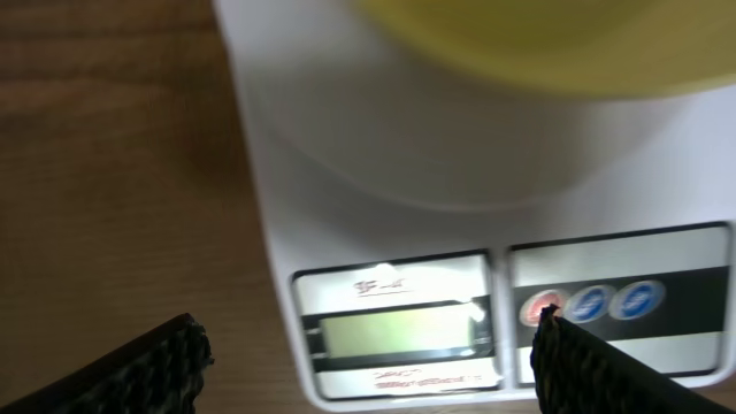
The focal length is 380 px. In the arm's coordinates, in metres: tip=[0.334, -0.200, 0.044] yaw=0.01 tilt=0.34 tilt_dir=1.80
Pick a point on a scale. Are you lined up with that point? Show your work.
Scale: at (418, 275)
Spot straight below the gripper: (375, 295)
Gap right in the image ~ 0.014 m
Gap up in the image ~ 0.008 m
Image right, in the arm's axes = (cos(yaw), sin(yaw)) = (cos(0.01), sin(0.01)) = (1.000, 0.010)
Image up, in the arm's axes = (-sin(yaw), cos(yaw)) = (-0.010, 1.000)
Move = gap right * image right + gap up * image up = 0.014 * (1.000, 0.010) + 0.008 * (-0.010, 1.000) = (0.014, 0.008) m
New position = tip + move = (0.334, -0.200) + (0.014, 0.008) = (0.348, -0.192) m
Distance to move = sqrt(0.014**2 + 0.008**2) = 0.016 m
Lined up (within 0.02 m)? 0.016 < 0.02, so yes
